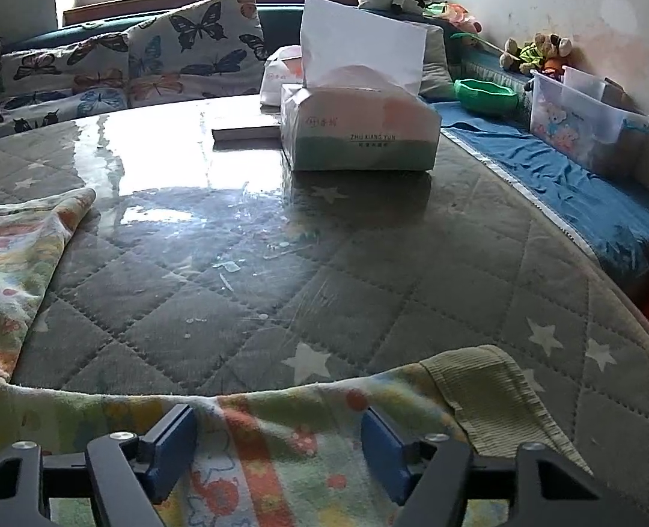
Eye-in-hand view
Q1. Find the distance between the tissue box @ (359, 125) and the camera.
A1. 34.1 centimeters

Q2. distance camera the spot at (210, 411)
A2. 15.9 centimeters

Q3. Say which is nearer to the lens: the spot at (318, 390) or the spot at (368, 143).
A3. the spot at (318, 390)

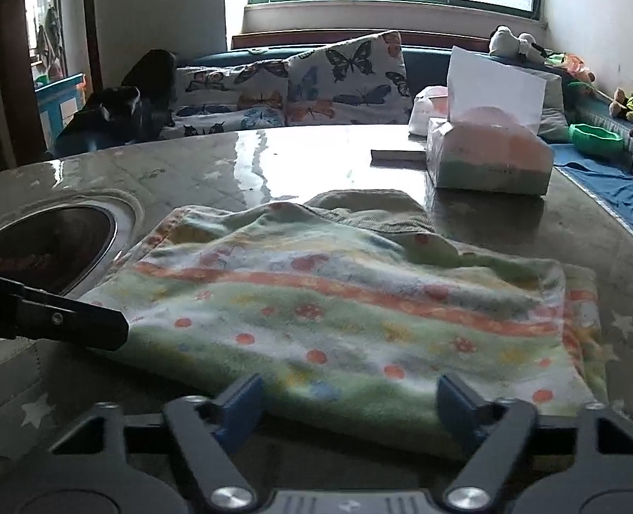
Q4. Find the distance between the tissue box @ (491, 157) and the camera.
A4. 35.8 centimeters

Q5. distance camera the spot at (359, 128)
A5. 58.7 centimeters

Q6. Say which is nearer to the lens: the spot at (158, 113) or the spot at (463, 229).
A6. the spot at (463, 229)

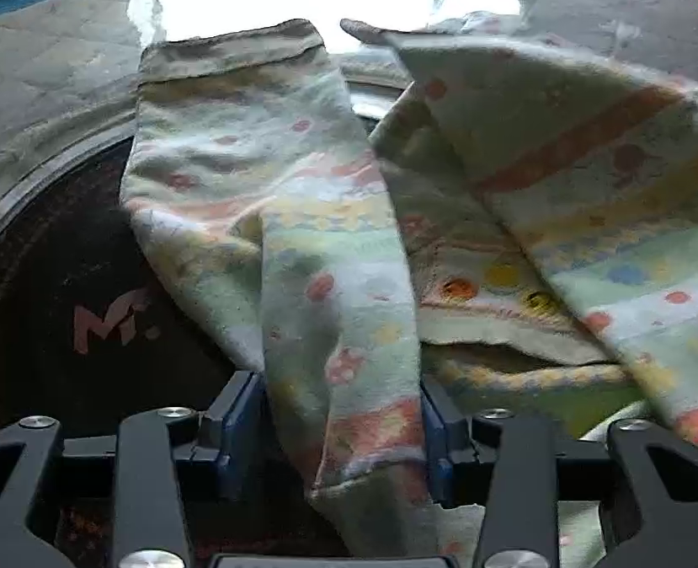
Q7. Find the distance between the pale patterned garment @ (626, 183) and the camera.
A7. 22.7 centimeters

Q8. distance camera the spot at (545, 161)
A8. 23.8 centimeters

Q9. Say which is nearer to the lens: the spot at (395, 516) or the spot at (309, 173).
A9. the spot at (395, 516)

